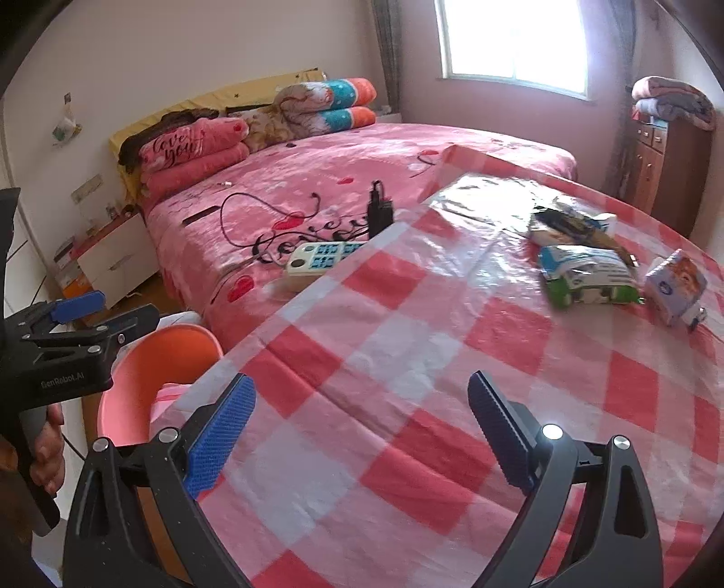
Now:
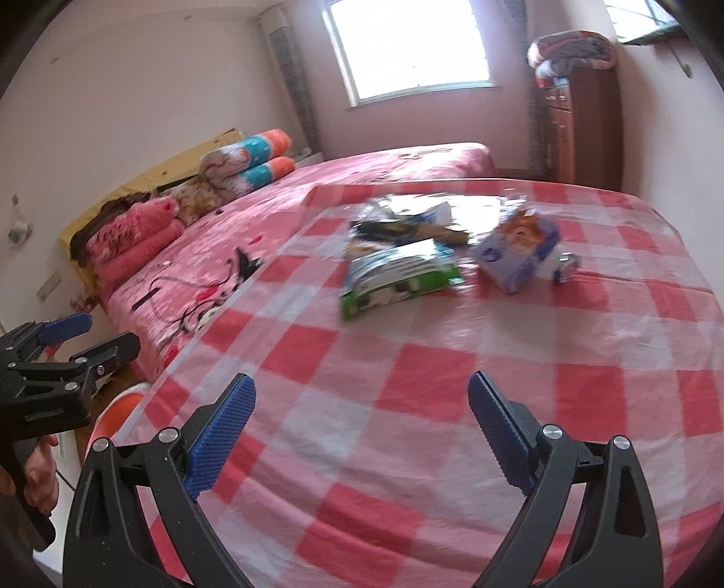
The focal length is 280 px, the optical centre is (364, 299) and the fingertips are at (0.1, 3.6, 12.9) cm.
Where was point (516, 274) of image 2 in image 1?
[680, 312]
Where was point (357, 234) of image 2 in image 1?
[537, 217]
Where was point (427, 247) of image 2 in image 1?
[616, 258]
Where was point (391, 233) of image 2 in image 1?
[571, 228]
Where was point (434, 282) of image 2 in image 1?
[626, 295]
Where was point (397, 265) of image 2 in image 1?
[605, 269]
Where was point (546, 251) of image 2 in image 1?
[695, 301]
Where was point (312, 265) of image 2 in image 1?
[485, 231]
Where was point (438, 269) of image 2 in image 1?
[631, 285]
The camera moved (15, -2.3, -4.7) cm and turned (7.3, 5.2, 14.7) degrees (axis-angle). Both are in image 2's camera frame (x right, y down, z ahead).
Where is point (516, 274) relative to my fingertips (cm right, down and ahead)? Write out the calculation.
Match in image 1: (680, 312)
Lens distortion: too large to triangulate
Depth by eye ≈ 19.8 cm
Right of the camera ≈ 12.1 cm
Down from the camera ≈ -2.0 cm
Offset = (right, down, depth) - fingertips = (12.1, -2.0, 19.8) - (0.1, 3.6, 12.9) = (12.0, -5.6, 6.9) cm
Would closing now pinch that exact spot? no
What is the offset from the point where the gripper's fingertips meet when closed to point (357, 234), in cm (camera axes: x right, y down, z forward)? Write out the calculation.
Match in image 1: (537, 217)
Lens distortion: too large to triangulate
Depth by eye ≈ 33.3 cm
Right of the camera ≈ -0.9 cm
Down from the camera ≈ -7.9 cm
Offset = (right, down, depth) - fingertips = (-0.9, -7.9, 33.3) - (0.1, 3.6, 12.9) = (-1.0, -11.5, 20.4) cm
Would closing now pinch that exact spot? no
